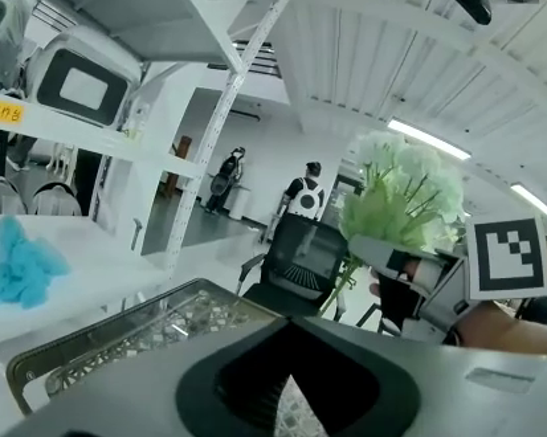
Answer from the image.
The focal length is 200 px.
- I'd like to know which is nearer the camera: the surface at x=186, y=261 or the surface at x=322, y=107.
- The surface at x=186, y=261, I think.
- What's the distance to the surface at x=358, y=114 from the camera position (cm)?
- Roughly 299 cm from the viewpoint.
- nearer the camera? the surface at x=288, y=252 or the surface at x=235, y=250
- The surface at x=288, y=252.
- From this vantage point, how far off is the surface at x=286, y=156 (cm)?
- Close to 431 cm.
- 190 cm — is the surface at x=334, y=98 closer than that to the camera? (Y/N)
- N
